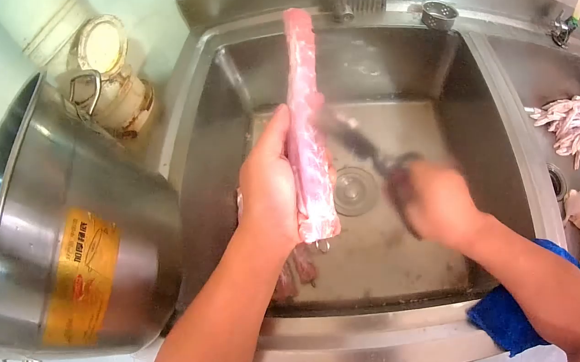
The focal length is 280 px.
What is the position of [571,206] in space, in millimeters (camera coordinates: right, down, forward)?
(704, 43, 443)

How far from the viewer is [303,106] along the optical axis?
9.41 inches

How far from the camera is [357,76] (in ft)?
2.007

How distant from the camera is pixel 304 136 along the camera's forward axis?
23.6 cm

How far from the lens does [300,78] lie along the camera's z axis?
242 mm

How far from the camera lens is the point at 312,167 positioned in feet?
0.777

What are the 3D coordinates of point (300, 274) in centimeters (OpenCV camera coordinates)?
(1.7, 18.6, 54.3)

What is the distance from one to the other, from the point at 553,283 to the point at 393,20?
52.5cm

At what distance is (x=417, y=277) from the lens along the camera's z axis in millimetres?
489

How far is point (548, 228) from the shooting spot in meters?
0.256

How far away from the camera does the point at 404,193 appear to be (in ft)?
0.917

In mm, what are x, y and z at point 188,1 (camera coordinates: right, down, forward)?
(-247, -409, 518)

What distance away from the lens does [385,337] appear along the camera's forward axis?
0.390 meters

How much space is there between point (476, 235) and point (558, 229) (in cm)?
16.9
